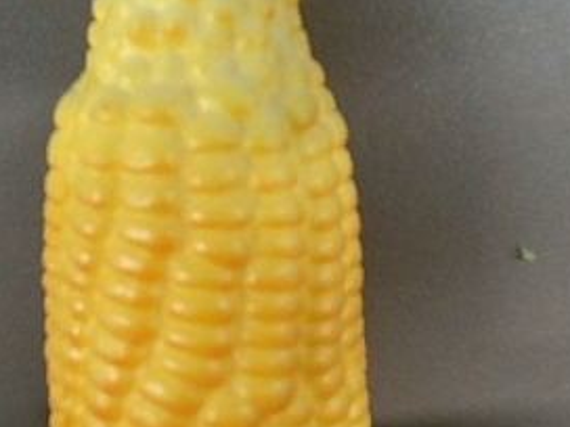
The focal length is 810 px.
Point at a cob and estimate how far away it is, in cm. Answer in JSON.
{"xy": [206, 325], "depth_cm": 10.4}
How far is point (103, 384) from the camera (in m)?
0.109
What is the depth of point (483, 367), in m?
0.143
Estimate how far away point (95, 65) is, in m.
0.108
